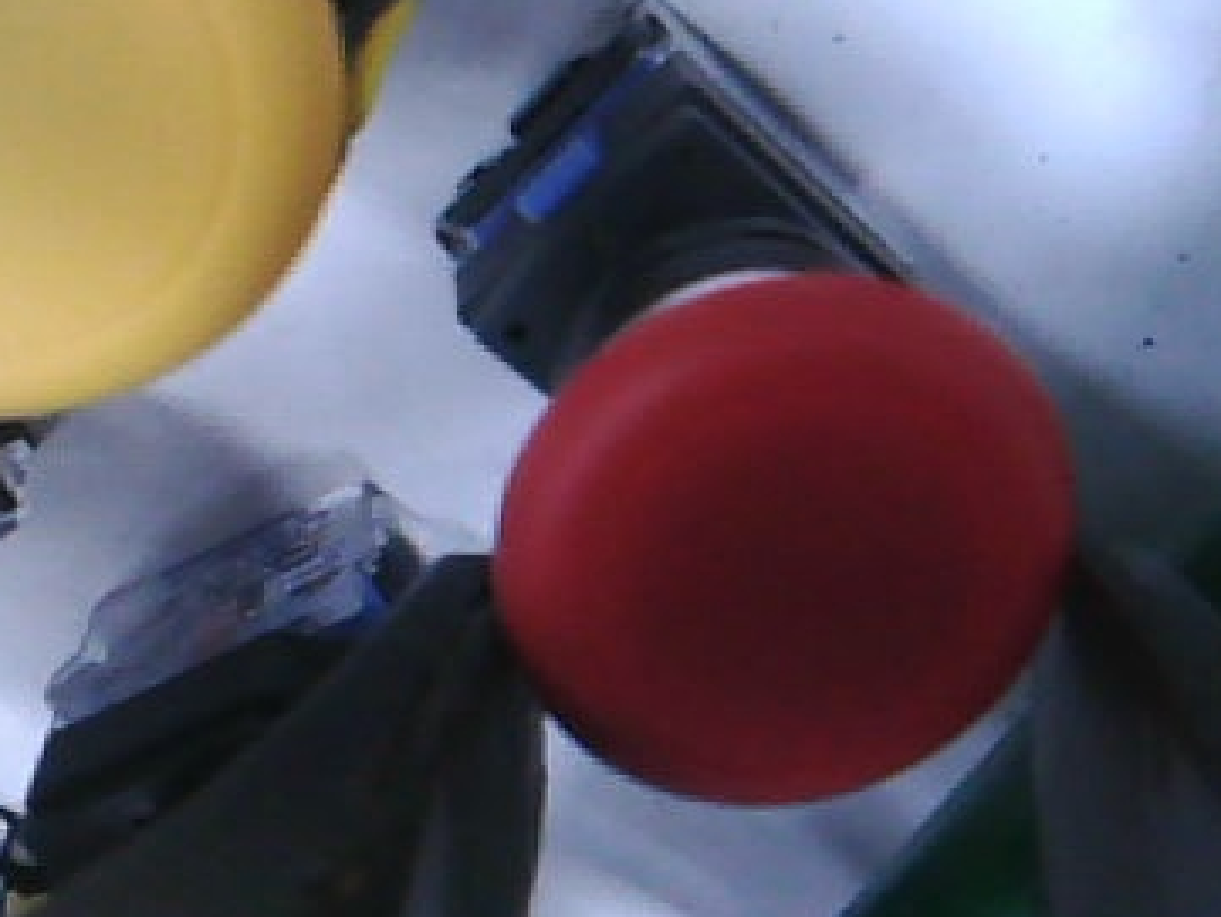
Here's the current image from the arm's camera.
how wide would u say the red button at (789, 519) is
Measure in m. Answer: roughly 0.038 m
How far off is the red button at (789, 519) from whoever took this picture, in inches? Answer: 4.2 in or so.
